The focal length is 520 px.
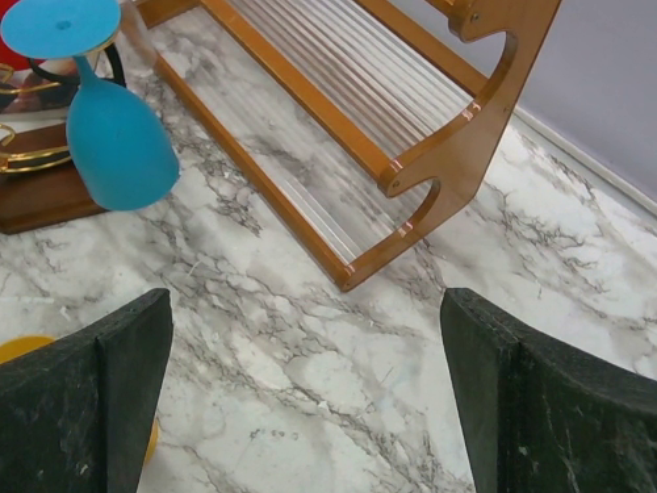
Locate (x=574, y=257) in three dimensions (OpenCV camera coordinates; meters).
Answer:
(0.261, 0.011, 0.544)

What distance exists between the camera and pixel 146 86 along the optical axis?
662 mm

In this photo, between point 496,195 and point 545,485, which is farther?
point 496,195

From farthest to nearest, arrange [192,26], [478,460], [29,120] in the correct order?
[192,26] > [29,120] > [478,460]

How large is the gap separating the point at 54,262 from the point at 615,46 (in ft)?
2.036

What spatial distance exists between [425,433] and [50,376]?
42.6cm

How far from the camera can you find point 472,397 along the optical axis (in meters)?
0.122

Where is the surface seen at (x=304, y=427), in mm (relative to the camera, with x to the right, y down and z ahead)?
(-22, 162, 466)

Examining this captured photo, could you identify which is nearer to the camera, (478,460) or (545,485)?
(545,485)

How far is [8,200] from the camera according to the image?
0.565 m

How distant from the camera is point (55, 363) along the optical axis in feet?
0.299

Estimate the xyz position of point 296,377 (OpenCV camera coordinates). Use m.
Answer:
(-0.030, 0.123, 0.487)

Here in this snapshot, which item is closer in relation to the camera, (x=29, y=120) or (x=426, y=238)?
(x=426, y=238)

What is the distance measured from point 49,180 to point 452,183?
1.444ft

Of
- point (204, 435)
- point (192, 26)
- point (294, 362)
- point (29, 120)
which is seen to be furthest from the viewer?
point (192, 26)

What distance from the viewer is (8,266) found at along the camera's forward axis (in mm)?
542

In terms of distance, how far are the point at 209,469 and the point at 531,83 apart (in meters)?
0.551

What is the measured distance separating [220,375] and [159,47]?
0.458 metres

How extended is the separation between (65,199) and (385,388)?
1.303 ft

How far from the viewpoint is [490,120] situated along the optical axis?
42.9 centimetres

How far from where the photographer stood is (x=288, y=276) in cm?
53.6

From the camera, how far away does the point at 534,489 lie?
88mm

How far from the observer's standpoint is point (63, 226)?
564mm
